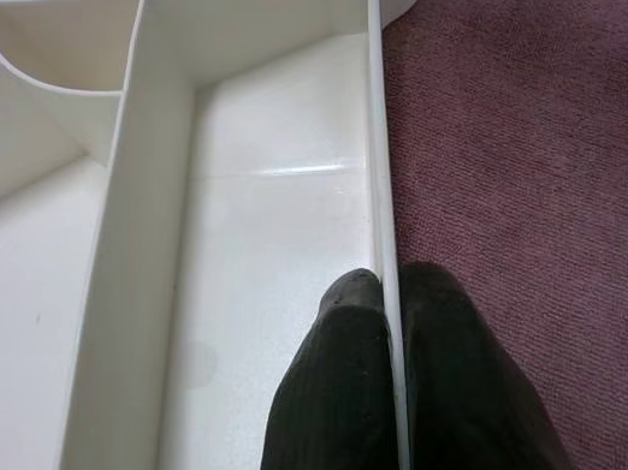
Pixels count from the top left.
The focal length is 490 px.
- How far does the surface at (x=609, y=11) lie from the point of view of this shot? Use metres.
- It's 0.16 metres away.
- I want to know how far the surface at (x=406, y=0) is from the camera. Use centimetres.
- Close to 17 centimetres.
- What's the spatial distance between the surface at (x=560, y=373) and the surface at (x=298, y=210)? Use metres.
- I'd say 0.08 metres.
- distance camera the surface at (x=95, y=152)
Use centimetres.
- About 16 centimetres from the camera.
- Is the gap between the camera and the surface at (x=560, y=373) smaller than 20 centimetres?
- yes
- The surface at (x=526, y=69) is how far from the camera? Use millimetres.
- Maybe 153 millimetres.
